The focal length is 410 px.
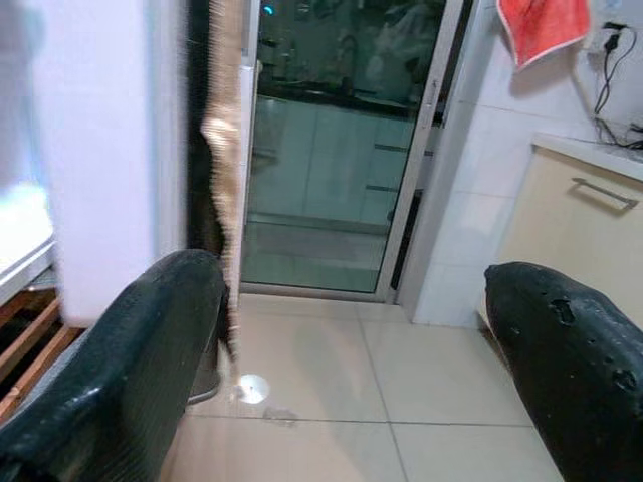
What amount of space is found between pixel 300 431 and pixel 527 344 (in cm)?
95.3

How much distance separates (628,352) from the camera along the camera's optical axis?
6.1 centimetres

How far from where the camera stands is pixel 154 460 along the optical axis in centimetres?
6.8

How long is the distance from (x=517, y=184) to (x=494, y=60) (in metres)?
0.34

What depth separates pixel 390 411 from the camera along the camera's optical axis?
39.47 inches

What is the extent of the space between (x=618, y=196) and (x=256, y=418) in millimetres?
962

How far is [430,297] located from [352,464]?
57.5 cm

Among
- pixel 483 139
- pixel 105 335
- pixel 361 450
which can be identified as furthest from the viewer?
pixel 483 139

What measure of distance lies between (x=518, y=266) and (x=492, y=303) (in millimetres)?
13

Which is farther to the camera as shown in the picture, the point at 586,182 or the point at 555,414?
the point at 586,182

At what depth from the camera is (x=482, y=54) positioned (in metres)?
1.07

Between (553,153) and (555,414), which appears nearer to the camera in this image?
(555,414)

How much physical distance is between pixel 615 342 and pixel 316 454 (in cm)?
95.0

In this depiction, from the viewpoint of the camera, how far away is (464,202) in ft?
3.82

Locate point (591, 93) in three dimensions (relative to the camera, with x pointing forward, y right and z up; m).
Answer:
(1.077, 0.726, 0.378)

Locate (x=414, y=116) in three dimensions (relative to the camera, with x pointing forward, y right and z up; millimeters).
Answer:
(1220, 283, 357)

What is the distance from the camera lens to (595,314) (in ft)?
0.21

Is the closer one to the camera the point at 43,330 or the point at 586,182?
the point at 43,330

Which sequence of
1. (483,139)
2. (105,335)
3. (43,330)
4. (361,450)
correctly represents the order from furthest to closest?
(483,139) > (361,450) > (43,330) > (105,335)

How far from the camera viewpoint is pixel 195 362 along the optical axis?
0.08 m

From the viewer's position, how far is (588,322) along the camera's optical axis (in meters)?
0.07

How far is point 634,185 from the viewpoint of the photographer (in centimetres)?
86.8

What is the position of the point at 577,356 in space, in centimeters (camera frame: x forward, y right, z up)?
(7.0, 4.5, -2.1)
